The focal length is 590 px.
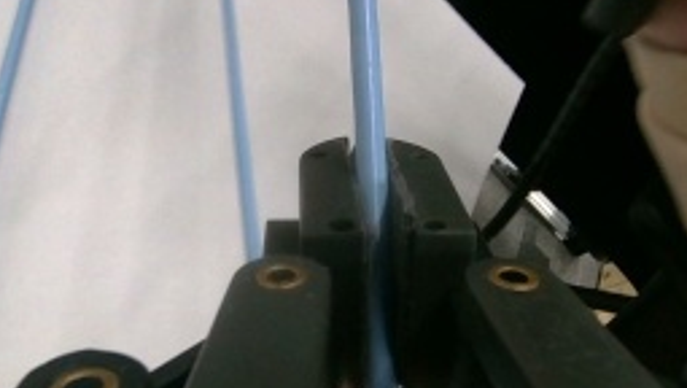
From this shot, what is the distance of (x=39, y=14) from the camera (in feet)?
0.782

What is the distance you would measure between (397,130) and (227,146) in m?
0.121

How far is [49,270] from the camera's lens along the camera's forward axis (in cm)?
19.1

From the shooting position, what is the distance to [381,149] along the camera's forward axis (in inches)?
4.22

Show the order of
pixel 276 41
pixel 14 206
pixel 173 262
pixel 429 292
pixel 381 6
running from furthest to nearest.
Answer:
1. pixel 381 6
2. pixel 276 41
3. pixel 173 262
4. pixel 14 206
5. pixel 429 292

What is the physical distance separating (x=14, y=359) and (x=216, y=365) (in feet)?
0.468

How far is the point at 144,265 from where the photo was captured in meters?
0.212

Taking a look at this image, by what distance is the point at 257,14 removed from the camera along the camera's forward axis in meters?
0.324

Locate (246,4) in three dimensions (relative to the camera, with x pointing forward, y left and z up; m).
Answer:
(0.324, 0.053, 0.102)

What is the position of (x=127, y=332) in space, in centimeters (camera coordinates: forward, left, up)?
(19.6, 7.4, -4.8)

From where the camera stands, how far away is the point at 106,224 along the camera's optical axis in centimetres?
21.2

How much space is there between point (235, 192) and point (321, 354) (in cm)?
19.7

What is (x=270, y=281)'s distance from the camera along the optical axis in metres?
0.080

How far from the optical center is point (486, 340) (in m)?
0.072

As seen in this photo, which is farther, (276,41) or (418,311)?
(276,41)

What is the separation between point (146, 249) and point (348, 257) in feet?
0.485

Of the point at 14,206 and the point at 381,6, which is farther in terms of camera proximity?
the point at 381,6

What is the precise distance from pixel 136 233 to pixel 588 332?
0.183 m

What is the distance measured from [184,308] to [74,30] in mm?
125

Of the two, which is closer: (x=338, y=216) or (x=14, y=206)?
(x=338, y=216)

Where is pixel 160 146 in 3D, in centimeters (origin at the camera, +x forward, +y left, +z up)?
(24.3, 7.6, 1.9)

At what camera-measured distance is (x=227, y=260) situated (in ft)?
0.774

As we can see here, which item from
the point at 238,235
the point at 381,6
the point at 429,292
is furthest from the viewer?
the point at 381,6
